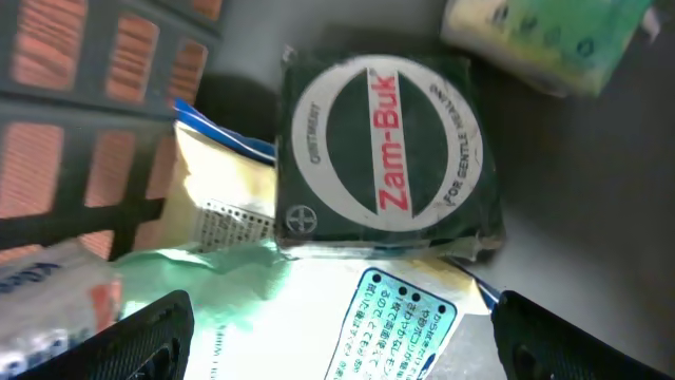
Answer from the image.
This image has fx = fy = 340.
the surface at (x=274, y=330) camera depth:
122 millimetres.
the surface at (x=158, y=174) depth:
132 millimetres.
the surface at (x=349, y=249) distance from lens:
99 millimetres.
